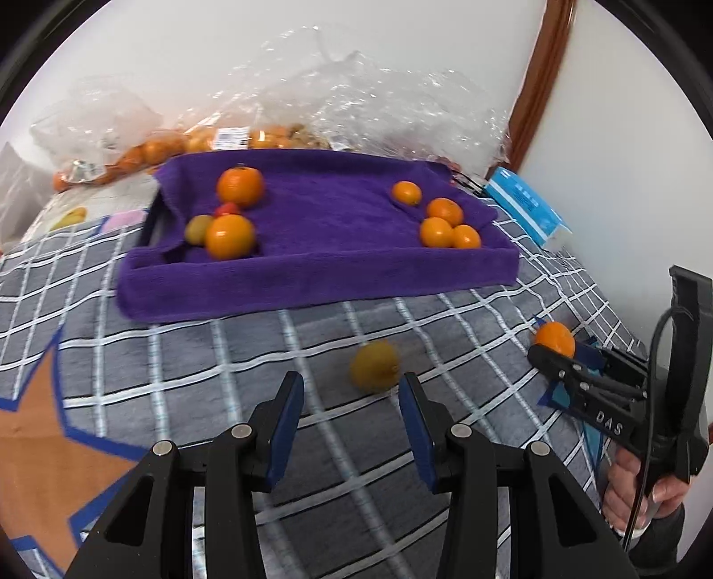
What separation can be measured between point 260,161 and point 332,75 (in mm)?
223

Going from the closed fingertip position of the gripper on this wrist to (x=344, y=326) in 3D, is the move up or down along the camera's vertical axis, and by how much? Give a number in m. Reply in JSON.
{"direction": "up", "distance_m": 0.024}

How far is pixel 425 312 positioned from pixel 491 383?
2.82 inches

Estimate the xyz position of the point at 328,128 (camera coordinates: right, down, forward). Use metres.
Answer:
(-0.034, -0.266, 0.339)

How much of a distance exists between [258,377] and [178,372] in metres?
0.045

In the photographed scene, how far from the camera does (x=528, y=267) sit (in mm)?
277

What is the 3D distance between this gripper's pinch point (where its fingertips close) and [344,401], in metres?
0.015

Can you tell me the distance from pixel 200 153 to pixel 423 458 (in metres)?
0.327

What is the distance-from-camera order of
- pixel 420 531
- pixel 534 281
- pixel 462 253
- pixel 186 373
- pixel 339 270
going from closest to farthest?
pixel 420 531
pixel 186 373
pixel 339 270
pixel 462 253
pixel 534 281

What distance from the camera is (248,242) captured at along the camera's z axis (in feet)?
0.571

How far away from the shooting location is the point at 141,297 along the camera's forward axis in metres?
0.121

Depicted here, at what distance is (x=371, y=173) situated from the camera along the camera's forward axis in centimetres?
32.6

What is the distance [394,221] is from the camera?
269mm

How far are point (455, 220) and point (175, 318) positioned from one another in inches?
10.63

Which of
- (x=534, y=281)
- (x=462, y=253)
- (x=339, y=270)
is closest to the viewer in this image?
(x=339, y=270)

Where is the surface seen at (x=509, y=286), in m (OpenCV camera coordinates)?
(0.164, -0.024, 0.251)

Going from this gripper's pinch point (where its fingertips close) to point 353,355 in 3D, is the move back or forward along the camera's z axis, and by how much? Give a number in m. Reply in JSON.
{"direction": "forward", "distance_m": 0.028}

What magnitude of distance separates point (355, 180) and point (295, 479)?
0.322 m

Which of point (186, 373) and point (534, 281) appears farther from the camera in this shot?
point (534, 281)

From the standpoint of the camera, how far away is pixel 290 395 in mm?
94

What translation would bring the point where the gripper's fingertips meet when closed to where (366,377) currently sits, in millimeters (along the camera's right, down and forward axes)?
(7, -1, 3)

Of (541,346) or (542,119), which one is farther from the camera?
(542,119)

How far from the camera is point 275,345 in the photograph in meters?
0.150

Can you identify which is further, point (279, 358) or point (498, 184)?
point (498, 184)

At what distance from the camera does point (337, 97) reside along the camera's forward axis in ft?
1.076

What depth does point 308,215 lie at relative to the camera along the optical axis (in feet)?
0.792

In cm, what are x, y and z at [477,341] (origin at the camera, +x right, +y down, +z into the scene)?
(9.5, 2.4, 19.1)
